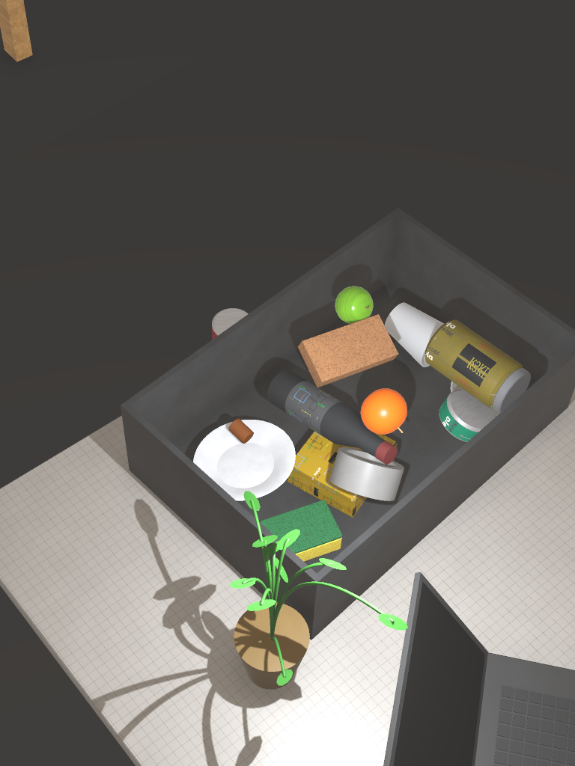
Q1. Relative to pixel 115,627, how far back does the cup located at 412,330 sit? Answer in m.
A1. 0.26 m

Q2. Okay, how far behind pixel 298,743 does the box located at 347,350 sit? Answer in m.
A2. 0.25 m

Q3. How far is pixel 301,375 from where the picture was taken? Answer in m.
A3. 2.00 m

